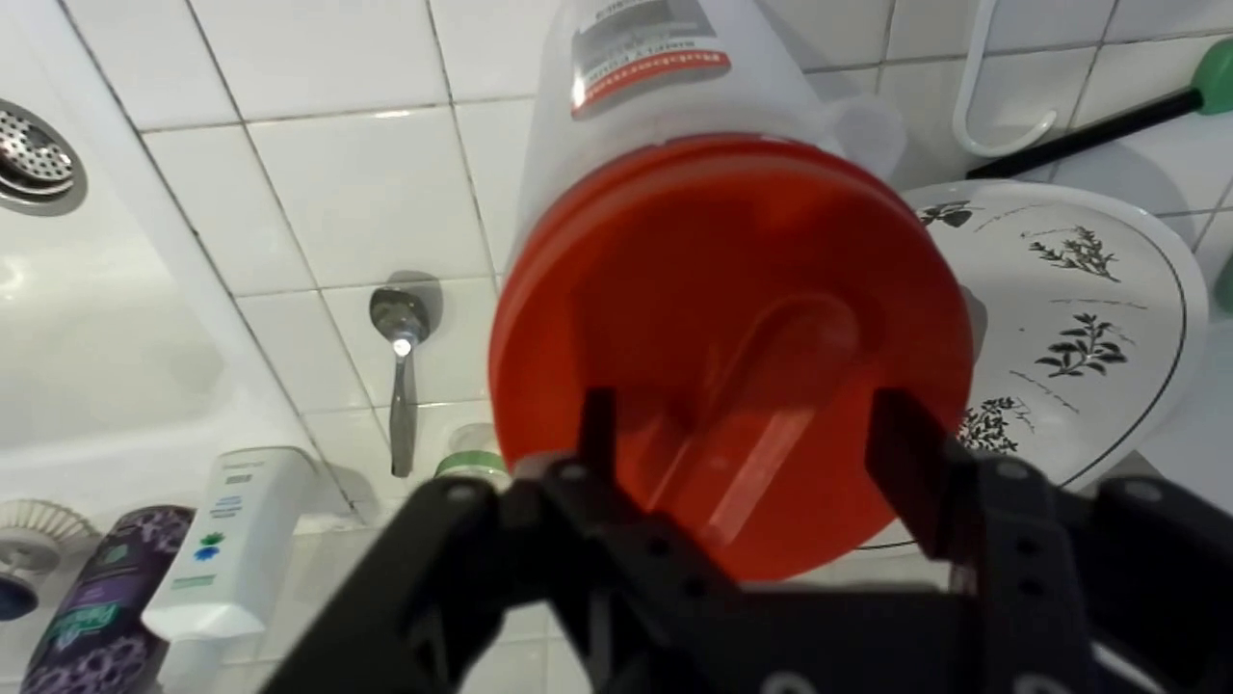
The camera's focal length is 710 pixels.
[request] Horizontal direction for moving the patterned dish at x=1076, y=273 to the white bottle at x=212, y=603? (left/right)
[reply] left
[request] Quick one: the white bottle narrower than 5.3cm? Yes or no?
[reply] No.
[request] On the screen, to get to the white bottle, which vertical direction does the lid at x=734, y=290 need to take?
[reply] down
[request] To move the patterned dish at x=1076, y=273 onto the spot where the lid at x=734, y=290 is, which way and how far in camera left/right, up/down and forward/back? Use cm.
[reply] 24.5 to the left, 3.2 down and 26.5 back
